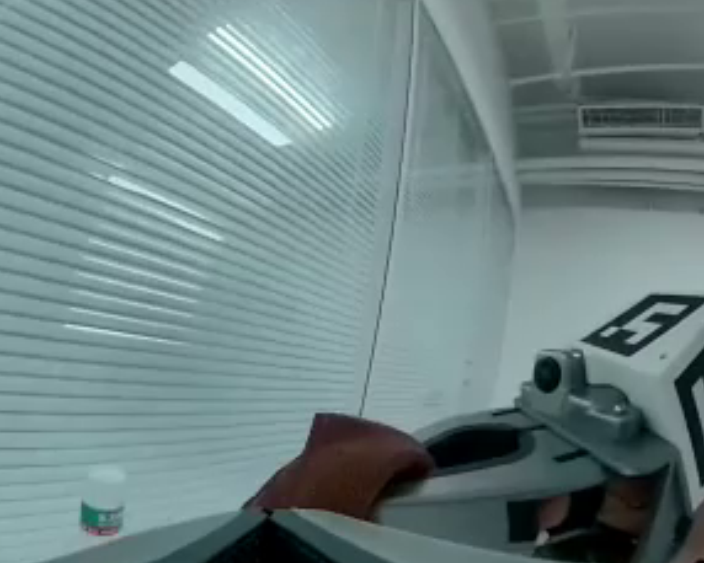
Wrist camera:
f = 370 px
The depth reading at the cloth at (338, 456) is fifteen centimetres.
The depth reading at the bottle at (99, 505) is twenty-three centimetres.
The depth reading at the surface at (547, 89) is two hundred sixty-five centimetres.
